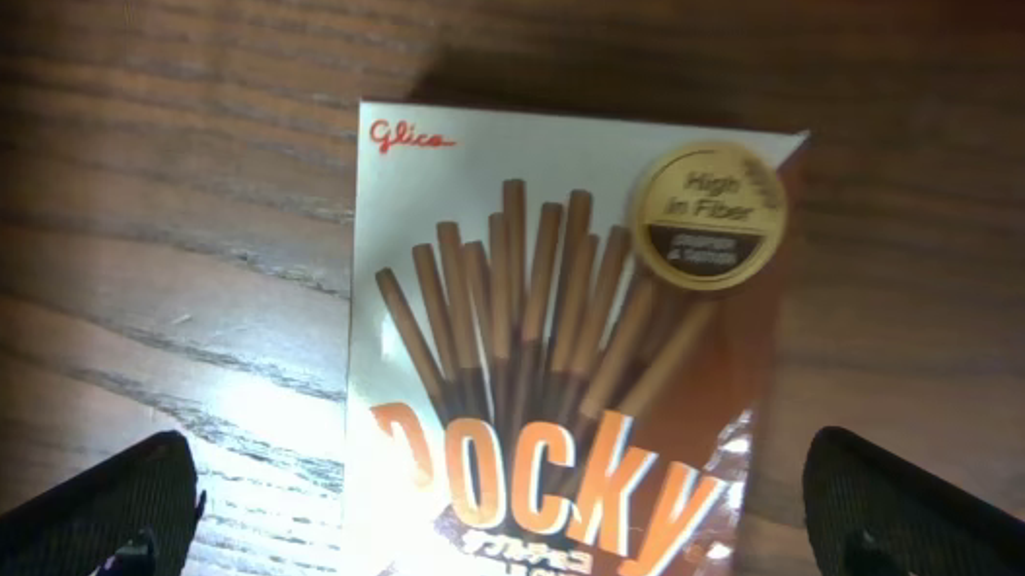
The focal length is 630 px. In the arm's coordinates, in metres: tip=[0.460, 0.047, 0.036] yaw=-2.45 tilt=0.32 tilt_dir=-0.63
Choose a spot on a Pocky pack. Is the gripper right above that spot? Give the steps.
Pocky pack: pixel (553, 409)
Going straight down, the gripper lands at: (499, 421)
Error right in the image ≈ 0.010 m
Error up in the image ≈ 0.002 m
Image right, in the arm's axes = (cos(yaw), sin(yaw)) = (cos(-2.45), sin(-2.45)) = (-0.770, -0.638)
Image up, in the arm's axes = (-sin(yaw), cos(yaw)) = (0.638, -0.770)
Move = error right · image right + error up · image up = 0.010 · (-0.770, -0.638) + 0.002 · (0.638, -0.770) = (-0.006, -0.008) m
Target = tip + move = (0.460, 0.047) + (-0.006, -0.008) = (0.454, 0.039) m
Length of the move = √((-0.006)² + (-0.008)²) = 0.010 m
Lined up (within 0.02 m)? 0.010 < 0.02, so yes
